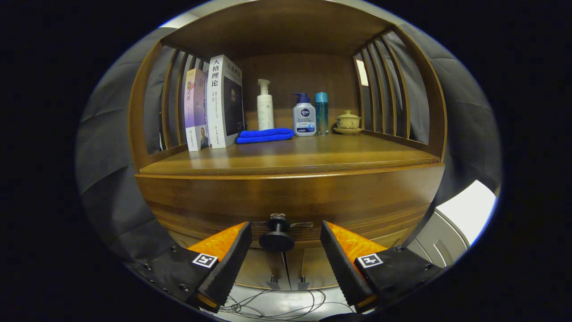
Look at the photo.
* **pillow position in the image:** Can't see any pillow
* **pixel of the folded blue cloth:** x=264, y=135
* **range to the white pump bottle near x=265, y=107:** 363 millimeters
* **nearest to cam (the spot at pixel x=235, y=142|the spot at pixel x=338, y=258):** The spot at pixel x=338, y=258
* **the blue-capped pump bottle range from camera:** 364 millimeters
